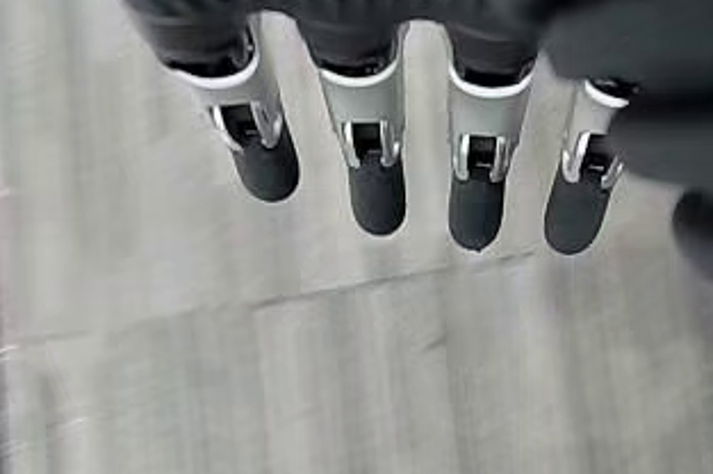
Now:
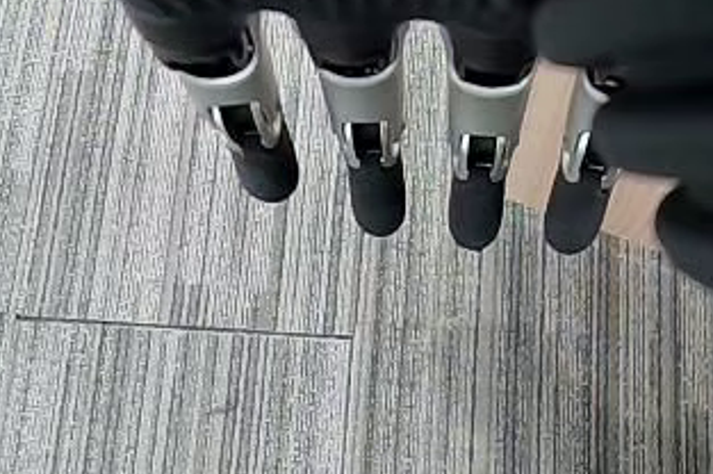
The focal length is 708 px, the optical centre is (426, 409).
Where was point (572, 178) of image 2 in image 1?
on the gripper
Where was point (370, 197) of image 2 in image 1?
on the gripper
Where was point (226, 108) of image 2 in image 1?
on the gripper
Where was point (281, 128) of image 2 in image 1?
on the gripper
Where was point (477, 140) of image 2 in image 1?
on the gripper
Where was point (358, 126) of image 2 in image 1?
on the gripper
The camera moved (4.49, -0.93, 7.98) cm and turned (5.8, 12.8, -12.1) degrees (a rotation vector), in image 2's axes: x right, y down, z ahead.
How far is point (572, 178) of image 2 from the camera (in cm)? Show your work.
Same point in image 1: it moves with the camera, so can't triangulate
Estimated depth ~ 15.1 cm
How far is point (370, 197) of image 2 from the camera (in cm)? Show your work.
Same point in image 1: it moves with the camera, so can't triangulate
Estimated depth ~ 17.2 cm
